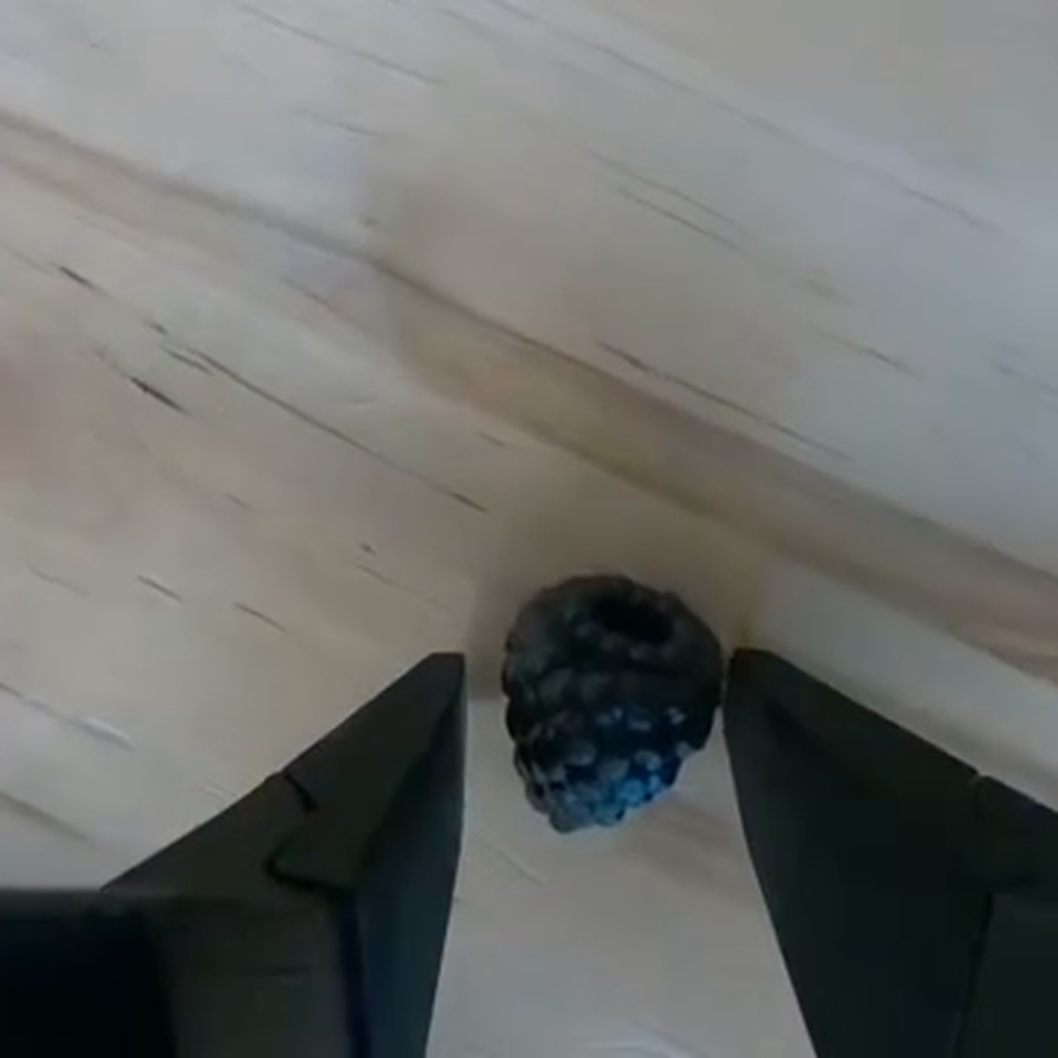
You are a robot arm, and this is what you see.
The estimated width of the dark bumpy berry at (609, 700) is 23 mm.
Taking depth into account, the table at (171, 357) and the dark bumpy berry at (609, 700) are 59 mm apart.
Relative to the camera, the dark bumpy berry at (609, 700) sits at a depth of 95 mm.
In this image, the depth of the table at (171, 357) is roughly 102 mm.
